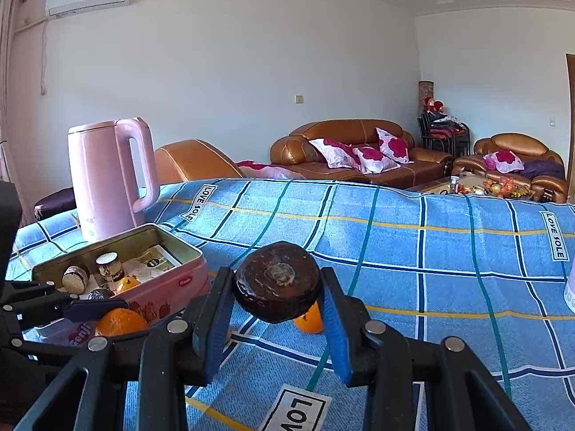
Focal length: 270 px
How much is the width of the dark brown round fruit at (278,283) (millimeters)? Roughly 35 millimeters.
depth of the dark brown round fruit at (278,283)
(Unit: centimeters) Roughly 10.4 centimeters.
